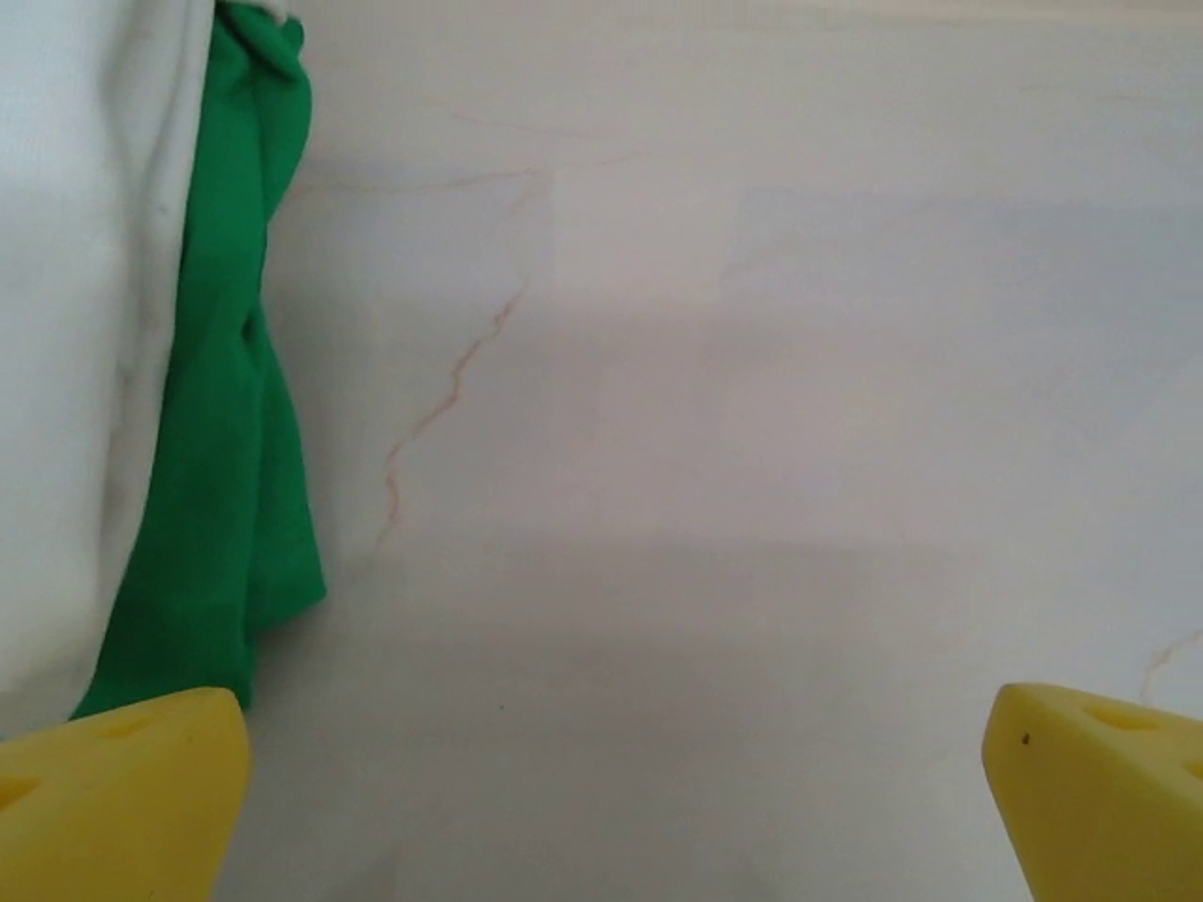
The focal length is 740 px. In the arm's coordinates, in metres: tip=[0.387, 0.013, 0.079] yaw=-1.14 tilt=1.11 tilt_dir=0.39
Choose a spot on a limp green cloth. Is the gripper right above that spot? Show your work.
Limp green cloth: at (222, 564)
Spot straight below the gripper: (589, 825)
Offset right in the picture ≈ -0.072 m
Offset up in the picture ≈ 0.038 m
Picture right, in the arm's axes = (cos(yaw), sin(yaw)) = (cos(-1.14), sin(-1.14)) = (0.418, -0.909)
Picture up, in the arm's axes = (-sin(yaw), cos(yaw)) = (0.909, 0.418)
Move = offset right × picture right + offset up × picture up = -0.072 × (0.418, -0.909) + 0.038 × (0.909, 0.418) = (0.004, 0.081) m
New position = tip + move = (0.387, 0.013) + (0.004, 0.081) = (0.391, 0.094) m
Length of the move = √(0.004² + 0.081²) = 0.081 m
Lined up (within 0.02 m)? 0.081 ≥ 0.02, so no
